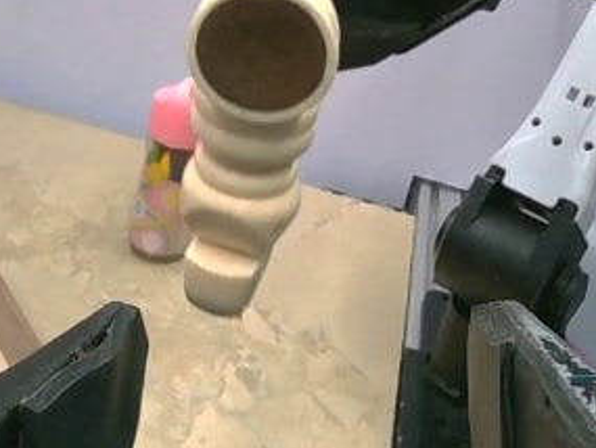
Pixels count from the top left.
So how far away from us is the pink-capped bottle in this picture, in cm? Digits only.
63.8
